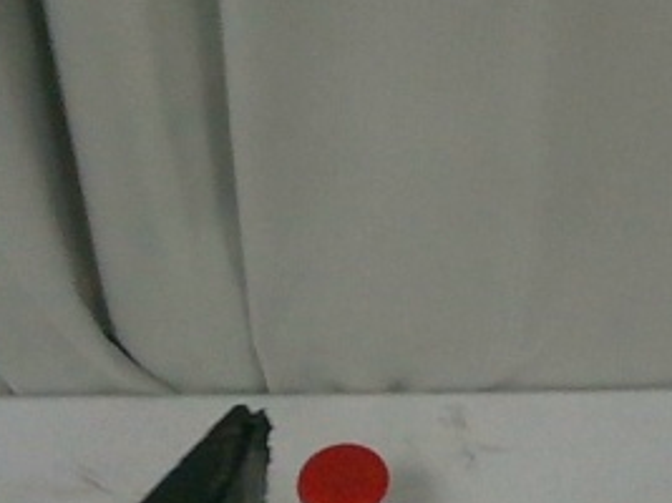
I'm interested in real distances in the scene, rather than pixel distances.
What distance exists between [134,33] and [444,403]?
260 millimetres

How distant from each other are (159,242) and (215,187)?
0.04 meters

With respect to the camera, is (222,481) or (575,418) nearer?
(222,481)

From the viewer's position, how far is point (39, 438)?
1.798 feet

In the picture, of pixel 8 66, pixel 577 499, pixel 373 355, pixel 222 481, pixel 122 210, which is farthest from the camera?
pixel 373 355

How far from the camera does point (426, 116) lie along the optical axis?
1.307 feet

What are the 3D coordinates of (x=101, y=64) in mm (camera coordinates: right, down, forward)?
(-90, -73, 396)

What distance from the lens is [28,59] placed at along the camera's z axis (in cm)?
40.7

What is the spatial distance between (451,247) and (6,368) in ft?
0.81

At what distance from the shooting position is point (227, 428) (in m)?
0.10

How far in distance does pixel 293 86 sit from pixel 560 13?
4.19 inches

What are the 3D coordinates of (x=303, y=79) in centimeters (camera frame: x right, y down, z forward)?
(-1.2, -6.7, 38.8)

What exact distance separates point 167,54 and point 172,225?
3.59 inches

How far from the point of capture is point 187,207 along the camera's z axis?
45.0 centimetres

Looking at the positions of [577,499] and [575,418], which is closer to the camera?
[577,499]

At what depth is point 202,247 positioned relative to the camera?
0.47 meters

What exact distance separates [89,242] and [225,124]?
0.11 metres

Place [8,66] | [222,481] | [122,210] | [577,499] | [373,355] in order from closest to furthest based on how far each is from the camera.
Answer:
[222,481] < [8,66] < [122,210] < [577,499] < [373,355]

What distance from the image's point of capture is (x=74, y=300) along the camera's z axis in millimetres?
494

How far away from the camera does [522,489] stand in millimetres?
492

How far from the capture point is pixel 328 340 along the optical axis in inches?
20.10

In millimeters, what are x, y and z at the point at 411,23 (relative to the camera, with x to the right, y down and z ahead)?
(28, -85, 368)

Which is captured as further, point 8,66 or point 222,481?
point 8,66
